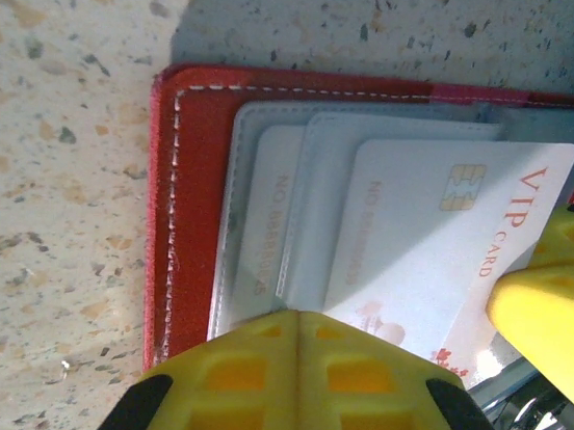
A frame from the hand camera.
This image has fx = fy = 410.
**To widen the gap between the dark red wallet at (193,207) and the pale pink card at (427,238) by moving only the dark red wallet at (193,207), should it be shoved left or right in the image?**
Left.

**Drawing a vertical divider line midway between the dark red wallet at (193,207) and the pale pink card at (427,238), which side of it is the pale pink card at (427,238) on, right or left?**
Right.

